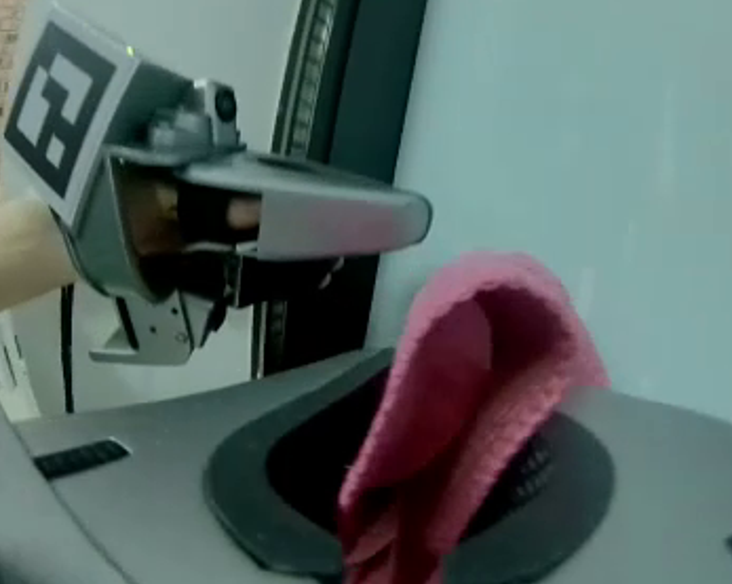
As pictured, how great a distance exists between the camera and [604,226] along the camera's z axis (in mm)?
102

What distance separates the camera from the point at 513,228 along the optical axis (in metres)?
0.146

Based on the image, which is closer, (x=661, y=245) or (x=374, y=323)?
(x=661, y=245)

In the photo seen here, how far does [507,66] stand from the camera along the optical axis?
0.133 metres

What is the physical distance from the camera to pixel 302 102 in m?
0.210

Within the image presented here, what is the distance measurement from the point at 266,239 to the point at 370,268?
0.171m

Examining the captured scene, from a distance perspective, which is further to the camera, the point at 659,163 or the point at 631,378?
the point at 631,378

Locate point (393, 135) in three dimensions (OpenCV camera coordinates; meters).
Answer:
(0.020, -0.126, 0.238)

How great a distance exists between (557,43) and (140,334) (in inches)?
9.67

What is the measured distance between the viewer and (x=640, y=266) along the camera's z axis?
0.091 metres

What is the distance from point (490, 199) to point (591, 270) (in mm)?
70

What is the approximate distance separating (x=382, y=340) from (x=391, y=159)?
154 millimetres

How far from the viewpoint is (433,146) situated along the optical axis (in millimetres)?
203

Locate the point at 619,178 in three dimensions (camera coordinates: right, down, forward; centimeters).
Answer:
(9.6, -3.8, 9.2)

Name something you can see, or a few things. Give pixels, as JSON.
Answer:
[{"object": "pink cloth", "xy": [467, 399]}]

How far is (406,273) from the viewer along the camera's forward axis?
24.6cm

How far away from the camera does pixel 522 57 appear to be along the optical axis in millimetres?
123

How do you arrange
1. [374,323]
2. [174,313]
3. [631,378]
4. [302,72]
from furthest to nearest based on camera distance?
[374,323] → [302,72] → [174,313] → [631,378]
